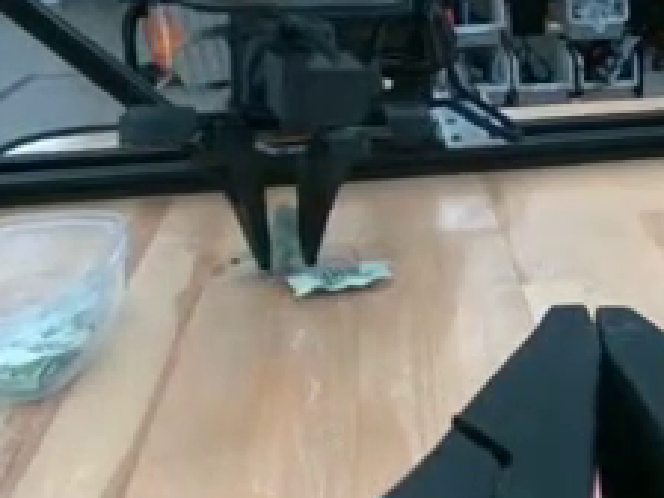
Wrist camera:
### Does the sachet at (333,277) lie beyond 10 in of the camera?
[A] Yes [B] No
A

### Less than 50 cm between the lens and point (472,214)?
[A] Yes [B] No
B

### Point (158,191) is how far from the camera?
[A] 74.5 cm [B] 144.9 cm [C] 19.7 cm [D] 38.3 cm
A

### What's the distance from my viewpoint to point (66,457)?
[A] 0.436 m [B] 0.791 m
A

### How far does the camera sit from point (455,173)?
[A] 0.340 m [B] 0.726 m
B

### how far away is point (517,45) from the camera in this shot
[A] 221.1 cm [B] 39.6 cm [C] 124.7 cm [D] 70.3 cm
A

